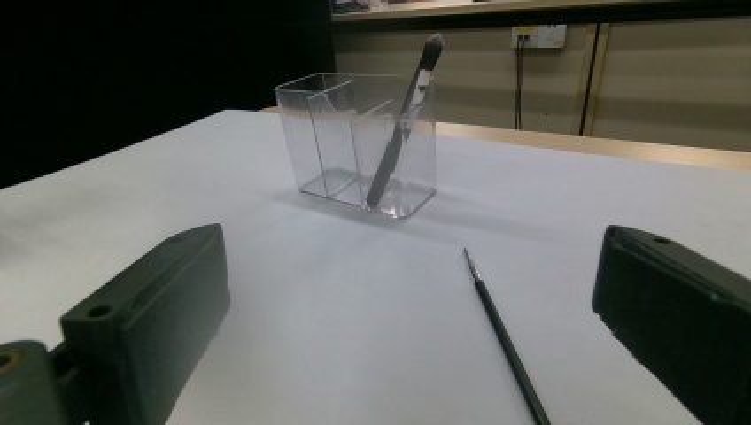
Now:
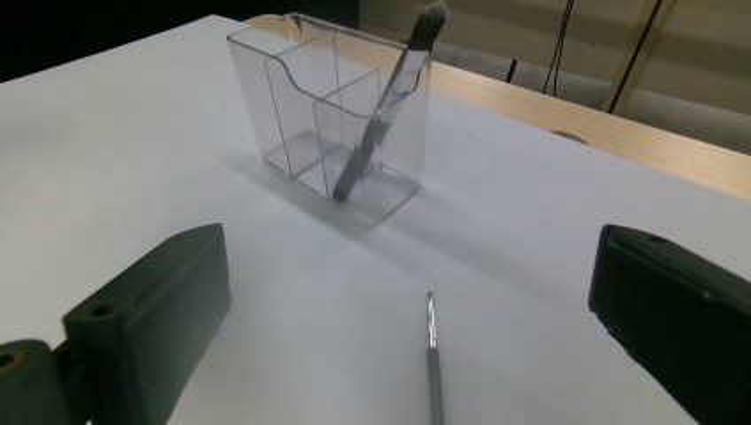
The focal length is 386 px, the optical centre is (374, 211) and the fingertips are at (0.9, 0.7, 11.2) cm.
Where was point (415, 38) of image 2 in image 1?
[423, 61]
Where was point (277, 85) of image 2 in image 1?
[318, 115]
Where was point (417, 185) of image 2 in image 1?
[433, 189]
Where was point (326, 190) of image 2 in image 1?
[361, 199]
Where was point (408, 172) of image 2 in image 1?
[424, 183]
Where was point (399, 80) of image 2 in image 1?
[414, 95]
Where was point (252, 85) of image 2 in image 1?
[294, 124]
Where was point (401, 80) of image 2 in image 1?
[415, 95]
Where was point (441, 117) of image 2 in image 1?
[443, 148]
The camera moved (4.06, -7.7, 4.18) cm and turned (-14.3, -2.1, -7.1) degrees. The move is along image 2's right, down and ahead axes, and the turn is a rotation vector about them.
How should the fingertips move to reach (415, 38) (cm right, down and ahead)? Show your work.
In image 1: (423, 61)
Lens distortion: small
With the camera's turn undone = (423, 61) rotated by (14.3, 2.1, 7.1) degrees = (473, -56)
Parallax in y = -56 − 38 = -94 px
Pixels from centre = -56 − 211 = -267 px
Depth = (focal length × move down − pixels from centre × move ahead) ÷ parallax = (386 × (-7.7) − (-267) × 4.18) ÷ (-94) = (-2972.2 − (-1116.06)) ÷ (-94) = -1856.14 ÷ (-94) = 19.7 cm
Right of the camera = (x − centre x) × depth ÷ focal length = (415 − 374) × 19.7 ÷ 386 = 2.1 cm
Down from the camera = (y − centre y) × depth ÷ focal length = (38 − 211) × 19.7 ÷ 386 = -8.8 cm
Offset = (right, down, depth) − fingertips = (2.1, -8.8, 19.7) − (0.9, 0.7, 11.2) = (1.2, -9.5, 8.5) cm
Would the fingertips close on that exact spot? no
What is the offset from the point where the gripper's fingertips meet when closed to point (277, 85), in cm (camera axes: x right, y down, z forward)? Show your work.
In image 1: (318, 115)
Lens distortion: small
With the camera's turn undone = (318, 115) rotated by (14.3, 2.1, 7.1) degrees = (347, -2)
Parallax in y = -2 − 85 = -87 px
Pixels from centre = -2 − 211 = -213 px
Depth = (focal length × move down − pixels from centre × move ahead) ÷ parallax = (386 × (-7.7) − (-213) × 4.18) ÷ (-87) = (-2972.2 − (-890.34)) ÷ (-87) = -2081.86 ÷ (-87) = 23.9 cm
Right of the camera = (x − centre x) × depth ÷ focal length = (277 − 374) × 23.9 ÷ 386 = -6.0 cm
Down from the camera = (y − centre y) × depth ÷ focal length = (85 − 211) × 23.9 ÷ 386 = -7.8 cm
Offset = (right, down, depth) − fingertips = (-6.0, -7.8, 23.9) − (0.9, 0.7, 11.2) = (-6.9, -8.5, 12.7) cm
Would the fingertips close on that exact spot? no
